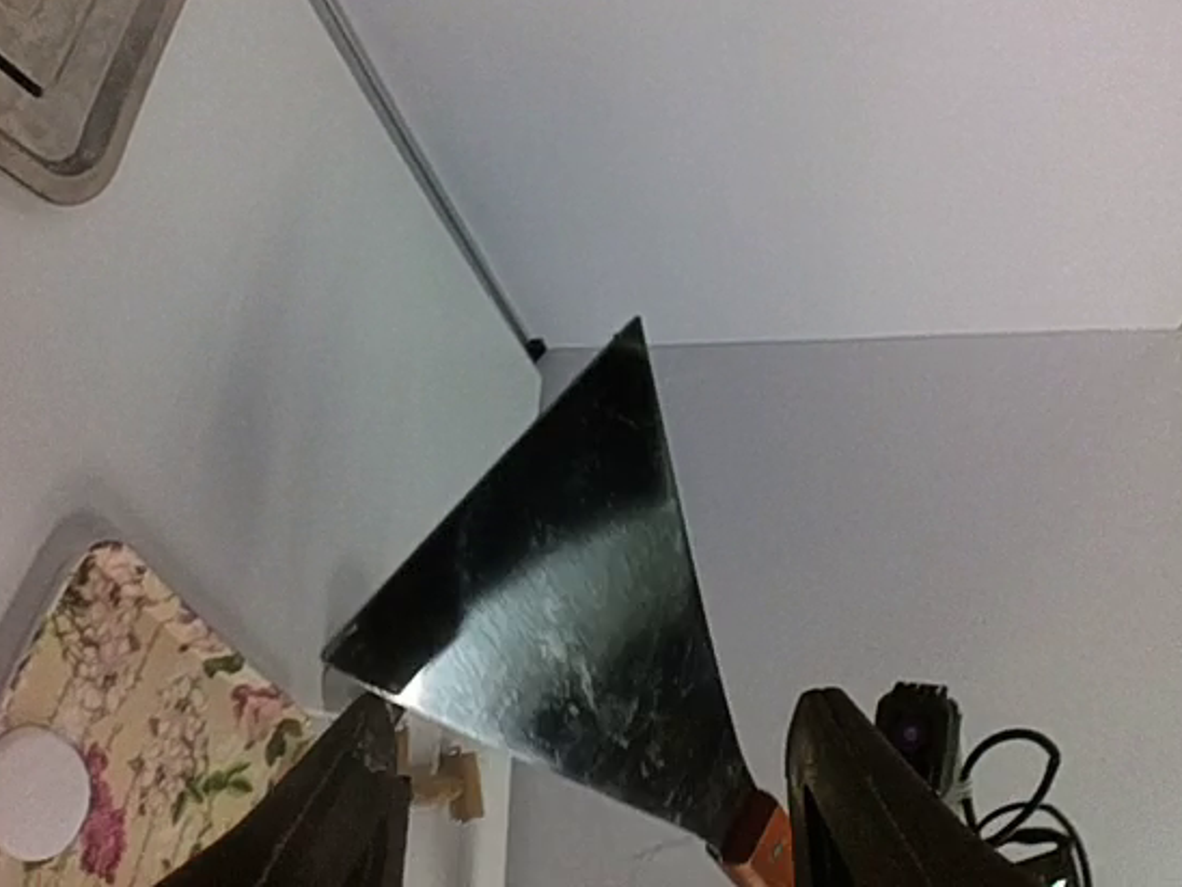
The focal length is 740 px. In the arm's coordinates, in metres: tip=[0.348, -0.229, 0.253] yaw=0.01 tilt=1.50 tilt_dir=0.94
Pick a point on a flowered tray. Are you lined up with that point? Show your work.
Flowered tray: pixel (184, 734)
Spot straight below the gripper: (494, 725)
Gap right in the image ≈ 0.198 m, ignoring height (the point only appears left of the landing spot because of the viewpoint)
Gap up in the image ≈ -0.028 m
Image right, in the arm's axes = (cos(yaw), sin(yaw)) = (cos(0.01), sin(0.01)) = (1.000, 0.010)
Image up, in the arm's axes = (-sin(yaw), cos(yaw)) = (-0.010, 1.000)
Move = gap right × image right + gap up × image up = 0.198 × (1.000, 0.010) + (-0.028) × (-0.010, 1.000) = (0.198, -0.026) m
New position = tip + move = (0.348, -0.229) + (0.198, -0.026) = (0.546, -0.255) m
Length of the move = √(0.198² + (-0.026)²) = 0.200 m
Lined up (within 0.02 m)? 0.200 ≥ 0.02, so no
